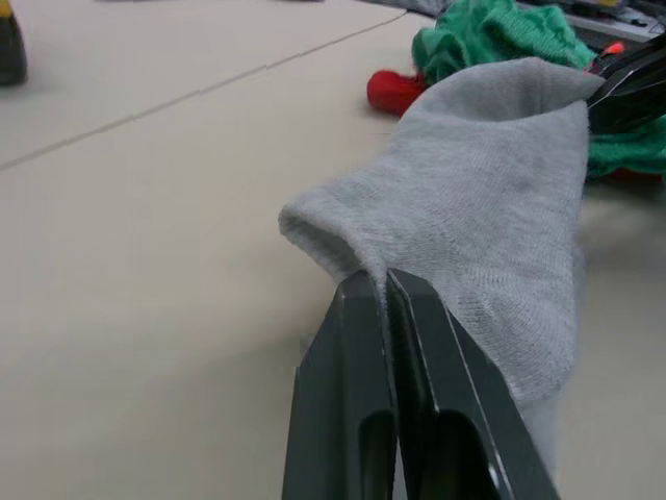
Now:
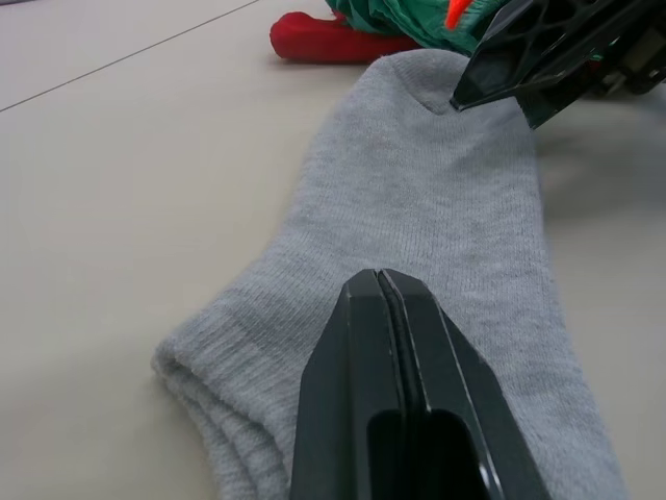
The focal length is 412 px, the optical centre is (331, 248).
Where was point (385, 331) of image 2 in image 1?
on the gripper
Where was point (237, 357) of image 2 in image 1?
hidden
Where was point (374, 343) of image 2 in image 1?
on the gripper
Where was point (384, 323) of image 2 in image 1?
on the gripper
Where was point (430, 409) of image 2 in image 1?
on the gripper
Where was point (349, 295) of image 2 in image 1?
on the gripper
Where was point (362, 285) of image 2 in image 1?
on the gripper
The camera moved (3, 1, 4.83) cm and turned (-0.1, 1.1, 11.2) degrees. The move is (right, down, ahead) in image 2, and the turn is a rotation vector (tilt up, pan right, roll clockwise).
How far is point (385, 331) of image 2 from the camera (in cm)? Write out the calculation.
Match in image 1: it moves with the camera, so can't triangulate
Estimated depth ≈ 6.8 cm
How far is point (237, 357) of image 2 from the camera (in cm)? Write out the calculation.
Match in image 1: hidden, so can't triangulate
Estimated depth ≈ 8.3 cm
